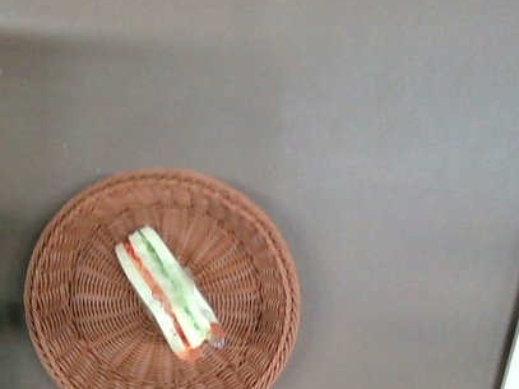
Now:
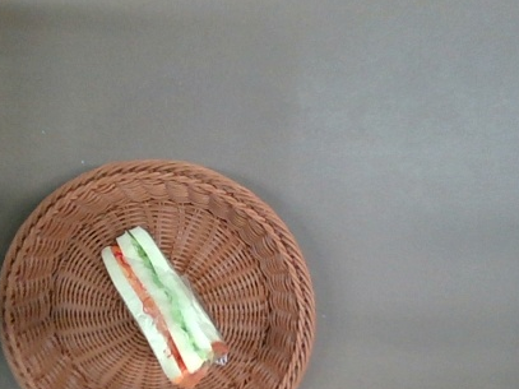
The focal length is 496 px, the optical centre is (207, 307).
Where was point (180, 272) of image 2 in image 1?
[183, 265]
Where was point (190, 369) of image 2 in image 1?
[193, 345]
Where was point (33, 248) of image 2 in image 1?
[57, 244]
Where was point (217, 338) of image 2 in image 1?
[215, 320]
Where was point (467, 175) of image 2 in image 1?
[431, 181]
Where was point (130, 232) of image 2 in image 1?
[140, 231]
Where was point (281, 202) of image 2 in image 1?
[270, 205]
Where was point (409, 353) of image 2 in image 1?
[385, 338]
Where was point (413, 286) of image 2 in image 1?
[387, 278]
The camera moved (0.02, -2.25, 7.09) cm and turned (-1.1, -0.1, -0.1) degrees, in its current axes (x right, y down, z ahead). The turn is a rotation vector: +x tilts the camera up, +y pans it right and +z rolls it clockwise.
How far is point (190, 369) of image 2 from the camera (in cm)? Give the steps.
Same point in image 1: (193, 345)
Lens distortion: small
With the camera's turn undone = (193, 345) rotated by (1.1, 0.1, 0.1) degrees = (194, 335)
Parallax in y = 335 − 369 = -34 px
Pixels from centre = 335 − 307 = 28 px
Depth = (focal length × move down − pixels from centre × move ahead) / parallax = (496 × (-2.25) − 28 × 7.09) / (-34) = (-1116 − 198.52) / (-34) = -1314.52 / (-34) = 38.7 cm
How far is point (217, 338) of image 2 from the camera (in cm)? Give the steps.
Same point in image 1: (215, 320)
Lens distortion: small
With the camera's turn undone = (215, 320) rotated by (1.1, 0.1, 0.1) degrees = (216, 310)
Parallax in y = 310 − 338 = -28 px
Pixels from centre = 310 − 307 = 3 px
Depth = (focal length × move down − pixels from centre × move ahead) / parallax = (496 × (-2.25) − 3 × 7.09) / (-28) = (-1116 − 21.27) / (-28) = -1137.27 / (-28) = 40.6 cm
